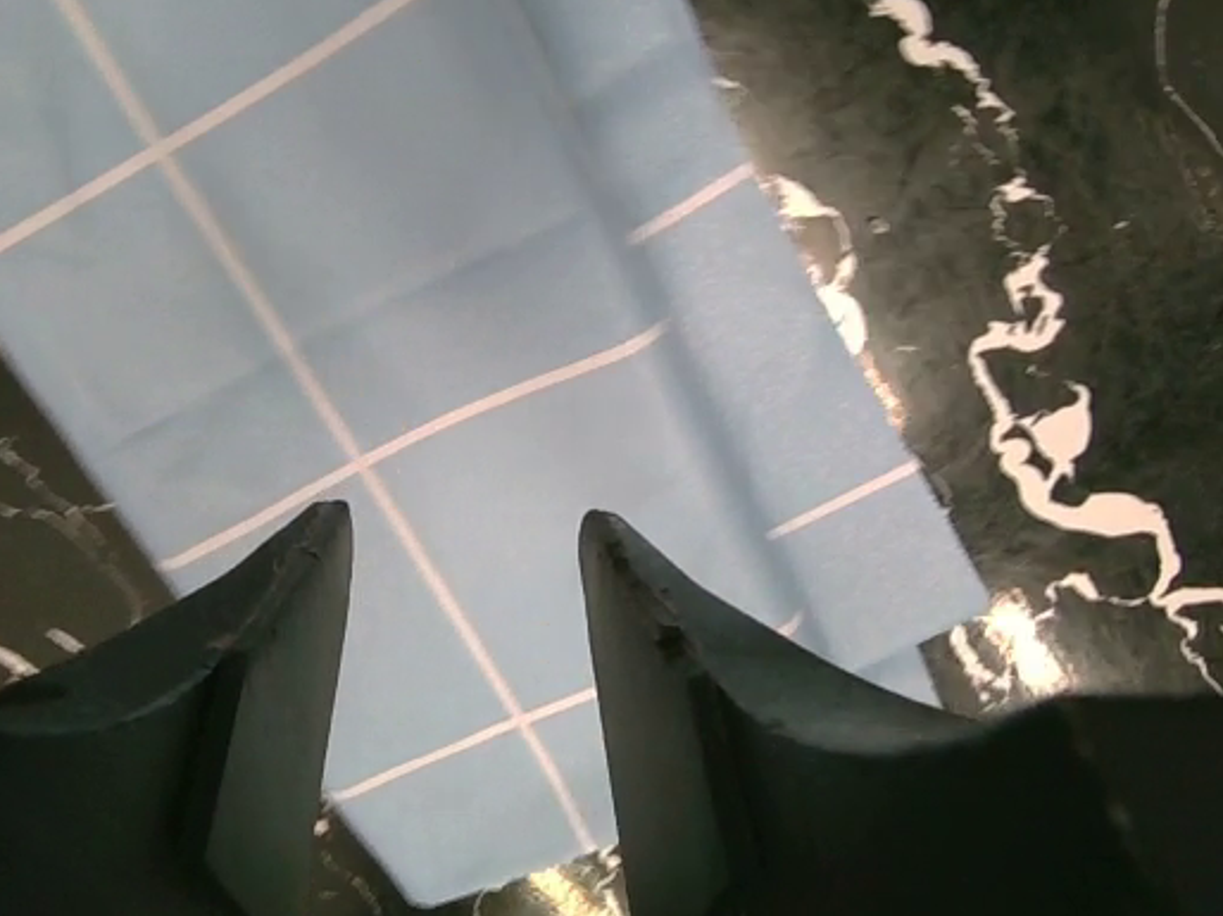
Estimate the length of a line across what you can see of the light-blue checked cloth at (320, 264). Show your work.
Actual size: about 16.8 cm
Opposite edges: (37, 398), (712, 79)
Size in pixels = sqrt((712 - 37)^2 + (398 - 79)^2) = 747 px
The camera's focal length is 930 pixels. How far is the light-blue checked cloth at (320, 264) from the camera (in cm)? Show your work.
Depth = focal length * actual size / size in pixels = 930 * 16.8 / 747 = 20.9 cm
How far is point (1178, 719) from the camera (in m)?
0.03
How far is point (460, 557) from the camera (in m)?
0.24
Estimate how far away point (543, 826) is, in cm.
26.1
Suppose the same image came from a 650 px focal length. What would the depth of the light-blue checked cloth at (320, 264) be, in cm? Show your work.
Depth = focal length * actual size / size in pixels = 650 * 16.8 / 747 = 14.6 cm
